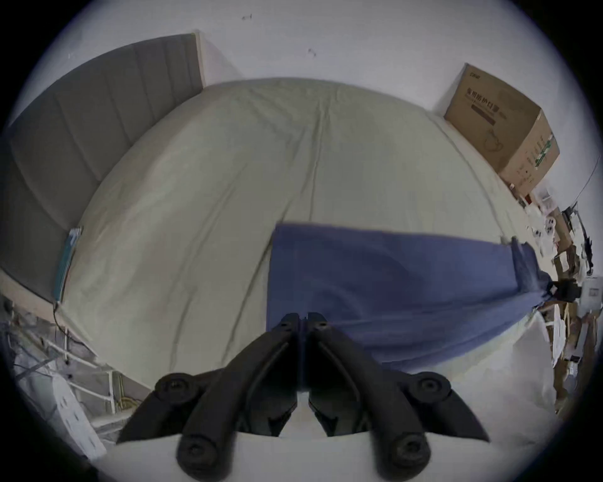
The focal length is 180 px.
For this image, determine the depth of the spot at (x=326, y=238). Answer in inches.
Its depth is about 7.6 inches.
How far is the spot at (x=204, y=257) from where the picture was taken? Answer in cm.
Close to 17.4 centimetres.
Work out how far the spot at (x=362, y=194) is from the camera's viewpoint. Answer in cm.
23.8 centimetres or so.
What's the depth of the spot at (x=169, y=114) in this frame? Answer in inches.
Around 16.5 inches.
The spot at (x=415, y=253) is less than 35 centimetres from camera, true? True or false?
True
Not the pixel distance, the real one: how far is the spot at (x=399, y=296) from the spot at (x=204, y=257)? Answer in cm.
Around 21.2 centimetres, point to point.
